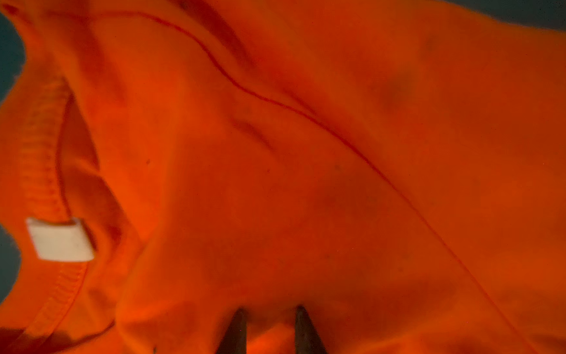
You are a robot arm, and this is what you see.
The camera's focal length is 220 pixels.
[request] Along the viewing direction, how far away is point (440, 316) (centimetres)?
[reply] Its depth is about 8.7 cm.
[request] Tell me how far into the scene point (280, 120) sits, measured from the camera. Use centimetres.
[reply] Looks like 8.1 cm.
[request] Where along the depth axis is point (47, 84), counting from the camera (centimetres)?
[reply] About 7.0 cm.
[request] What distance is point (366, 176) from the camera at (centimetres)?
[reply] Close to 8.6 cm.
[request] Tell me how far into the scene point (329, 25) sits, measured from the camera. Use centimetres.
[reply] Roughly 7.6 cm from the viewpoint.
